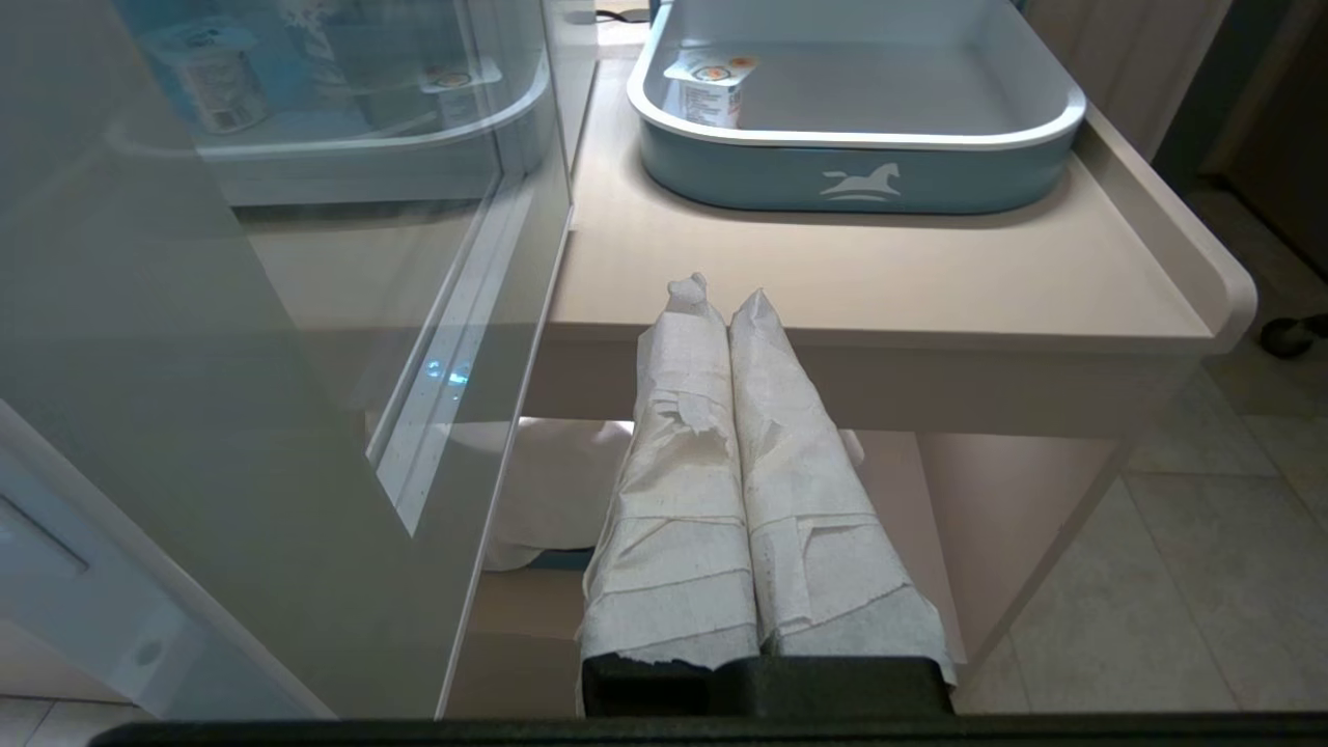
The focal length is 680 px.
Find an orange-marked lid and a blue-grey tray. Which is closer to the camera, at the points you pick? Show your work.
Orange-marked lid: pixel (708, 89), depth ~ 52.8 cm
Blue-grey tray: pixel (860, 170), depth ~ 47.8 cm
Depths: 47.8 < 52.8
Closer to the camera: blue-grey tray
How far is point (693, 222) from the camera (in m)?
0.501
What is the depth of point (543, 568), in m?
0.837
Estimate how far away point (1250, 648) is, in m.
1.160
